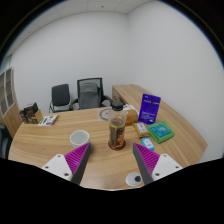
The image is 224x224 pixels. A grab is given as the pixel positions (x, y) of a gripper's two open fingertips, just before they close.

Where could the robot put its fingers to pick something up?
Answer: [[105, 111], [128, 111]]

